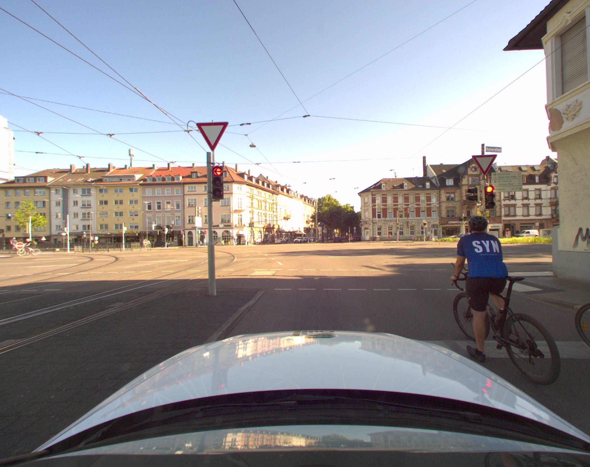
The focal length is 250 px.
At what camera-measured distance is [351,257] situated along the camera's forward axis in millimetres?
16055

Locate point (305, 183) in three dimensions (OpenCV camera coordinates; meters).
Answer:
(0.93, -3.84, 19.75)

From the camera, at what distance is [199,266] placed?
12971 millimetres

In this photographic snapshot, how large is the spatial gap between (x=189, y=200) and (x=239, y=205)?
11323 millimetres

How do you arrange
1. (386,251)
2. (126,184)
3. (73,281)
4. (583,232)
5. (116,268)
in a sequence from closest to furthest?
1. (583,232)
2. (73,281)
3. (116,268)
4. (386,251)
5. (126,184)

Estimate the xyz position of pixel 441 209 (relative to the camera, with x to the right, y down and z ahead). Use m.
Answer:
(33.13, -5.36, 55.22)

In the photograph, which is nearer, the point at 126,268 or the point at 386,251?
the point at 126,268

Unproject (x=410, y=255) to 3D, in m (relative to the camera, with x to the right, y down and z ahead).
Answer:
(7.71, 1.45, 16.37)

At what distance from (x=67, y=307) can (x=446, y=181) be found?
213 feet

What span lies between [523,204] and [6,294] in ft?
248

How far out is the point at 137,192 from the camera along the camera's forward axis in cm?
6086

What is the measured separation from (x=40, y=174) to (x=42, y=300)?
8507 cm

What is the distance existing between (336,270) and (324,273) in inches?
43.3

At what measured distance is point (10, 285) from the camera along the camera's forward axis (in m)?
8.90

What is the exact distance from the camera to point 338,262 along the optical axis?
13152 millimetres

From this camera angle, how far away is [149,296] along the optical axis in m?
6.48

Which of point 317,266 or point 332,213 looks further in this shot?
point 332,213

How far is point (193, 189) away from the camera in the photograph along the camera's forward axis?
60089mm

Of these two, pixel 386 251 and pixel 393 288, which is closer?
pixel 393 288

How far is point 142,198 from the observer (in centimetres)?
6080

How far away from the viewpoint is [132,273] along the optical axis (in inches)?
435

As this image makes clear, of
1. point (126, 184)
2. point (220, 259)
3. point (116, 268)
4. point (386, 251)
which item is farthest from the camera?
point (126, 184)

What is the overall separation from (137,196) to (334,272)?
64.1 m
